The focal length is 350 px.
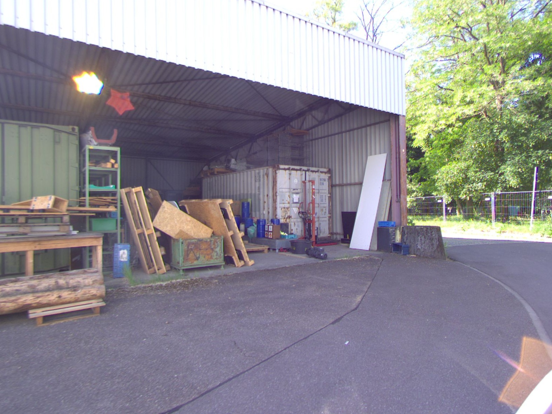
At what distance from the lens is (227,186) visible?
14.0 meters

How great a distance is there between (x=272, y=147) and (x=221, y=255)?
24.2 feet

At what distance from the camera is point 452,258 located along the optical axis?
9.70m

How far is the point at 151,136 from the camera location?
1635 cm

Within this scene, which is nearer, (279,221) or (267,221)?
(279,221)

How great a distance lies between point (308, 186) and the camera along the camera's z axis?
11726 millimetres

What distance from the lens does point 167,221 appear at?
23.9ft

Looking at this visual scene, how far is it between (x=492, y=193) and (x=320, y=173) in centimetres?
1376

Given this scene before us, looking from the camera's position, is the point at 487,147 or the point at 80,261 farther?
the point at 487,147

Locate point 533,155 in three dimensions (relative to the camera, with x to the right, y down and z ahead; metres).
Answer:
(12.58, -2.42, 17.02)

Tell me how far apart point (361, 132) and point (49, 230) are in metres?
9.35

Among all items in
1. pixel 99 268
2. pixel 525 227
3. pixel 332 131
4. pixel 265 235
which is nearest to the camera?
pixel 99 268

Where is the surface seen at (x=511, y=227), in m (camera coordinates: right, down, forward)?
(11.31, 0.94, 16.77)

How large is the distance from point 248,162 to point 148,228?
23.5ft

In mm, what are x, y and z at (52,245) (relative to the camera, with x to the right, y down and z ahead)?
(-3687, 609, 5768)

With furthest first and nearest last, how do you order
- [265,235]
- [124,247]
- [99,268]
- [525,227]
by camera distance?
[525,227] > [265,235] > [124,247] > [99,268]

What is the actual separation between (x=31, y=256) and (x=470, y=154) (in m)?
20.0

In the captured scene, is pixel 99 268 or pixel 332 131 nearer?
pixel 99 268

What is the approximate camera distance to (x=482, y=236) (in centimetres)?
1519

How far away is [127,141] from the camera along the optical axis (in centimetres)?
1740

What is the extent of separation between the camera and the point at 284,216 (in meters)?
11.4

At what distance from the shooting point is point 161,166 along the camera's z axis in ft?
67.2

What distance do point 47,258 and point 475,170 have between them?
65.1 feet
